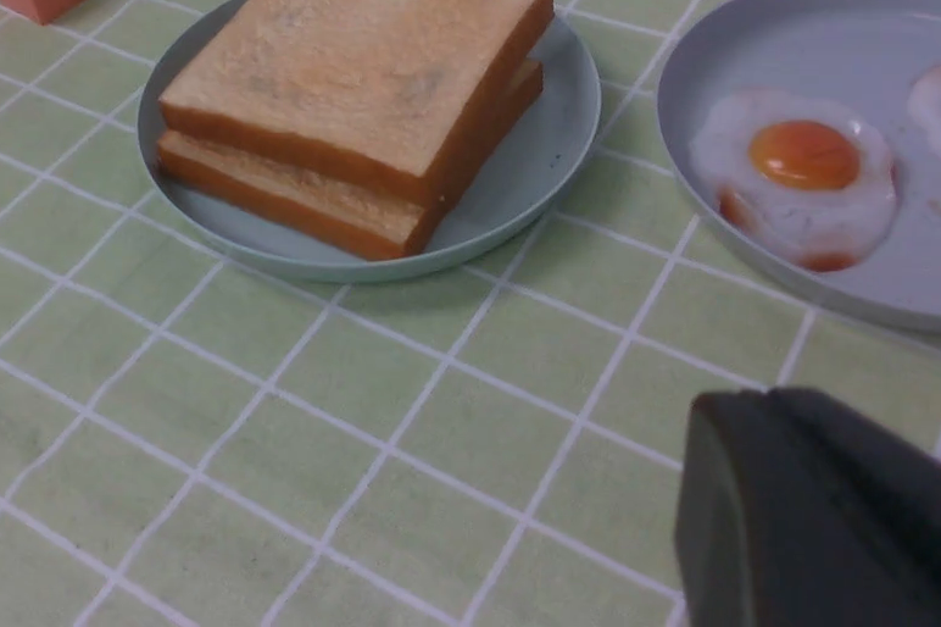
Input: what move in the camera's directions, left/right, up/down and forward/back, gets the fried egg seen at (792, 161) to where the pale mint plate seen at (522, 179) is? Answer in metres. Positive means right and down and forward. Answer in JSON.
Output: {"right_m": -0.096, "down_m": 0.006, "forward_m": 0.019}
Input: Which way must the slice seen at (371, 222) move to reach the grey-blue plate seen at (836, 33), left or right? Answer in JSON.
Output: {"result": "right"}
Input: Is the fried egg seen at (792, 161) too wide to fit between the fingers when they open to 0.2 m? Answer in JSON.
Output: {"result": false}
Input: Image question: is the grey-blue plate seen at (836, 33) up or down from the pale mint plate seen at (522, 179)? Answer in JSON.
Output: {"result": "up"}
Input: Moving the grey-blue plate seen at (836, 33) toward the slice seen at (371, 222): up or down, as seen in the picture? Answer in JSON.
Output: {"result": "down"}
